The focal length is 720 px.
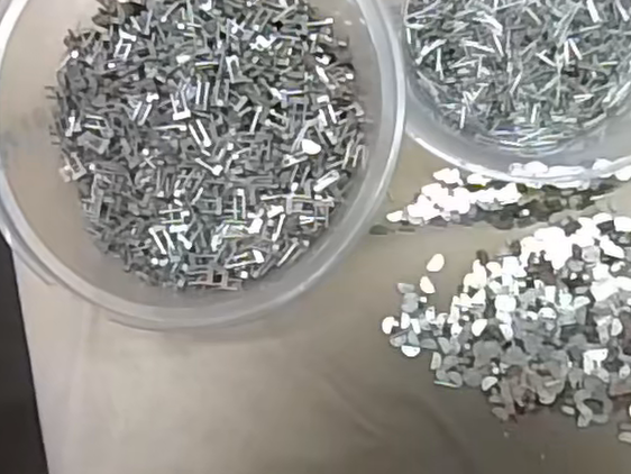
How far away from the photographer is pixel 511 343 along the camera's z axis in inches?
10.76

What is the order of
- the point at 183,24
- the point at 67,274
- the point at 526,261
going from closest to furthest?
1. the point at 67,274
2. the point at 183,24
3. the point at 526,261

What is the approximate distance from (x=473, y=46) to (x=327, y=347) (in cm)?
12.7

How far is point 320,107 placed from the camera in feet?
0.808

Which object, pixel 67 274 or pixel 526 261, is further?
pixel 526 261

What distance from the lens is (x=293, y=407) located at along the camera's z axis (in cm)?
28.1

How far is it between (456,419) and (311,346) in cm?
5.9

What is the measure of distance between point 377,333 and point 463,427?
4.5 cm

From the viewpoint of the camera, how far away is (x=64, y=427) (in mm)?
300

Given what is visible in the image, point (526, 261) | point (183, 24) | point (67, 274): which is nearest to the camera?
point (67, 274)

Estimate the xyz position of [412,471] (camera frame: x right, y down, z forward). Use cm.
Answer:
(3.5, 8.6, 27.8)

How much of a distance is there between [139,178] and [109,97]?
3.3 cm

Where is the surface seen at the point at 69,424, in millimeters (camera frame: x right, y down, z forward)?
(-102, 76, 299)

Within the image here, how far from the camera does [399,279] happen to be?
282mm

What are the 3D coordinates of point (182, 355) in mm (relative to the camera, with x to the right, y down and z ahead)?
(-53, 46, 288)

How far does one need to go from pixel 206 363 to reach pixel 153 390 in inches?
0.93

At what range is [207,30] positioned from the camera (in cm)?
24.8

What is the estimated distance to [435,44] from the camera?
0.910 ft

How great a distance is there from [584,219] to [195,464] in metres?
0.173

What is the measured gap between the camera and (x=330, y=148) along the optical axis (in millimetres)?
246

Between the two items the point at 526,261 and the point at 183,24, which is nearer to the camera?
the point at 183,24

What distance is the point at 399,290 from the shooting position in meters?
0.282
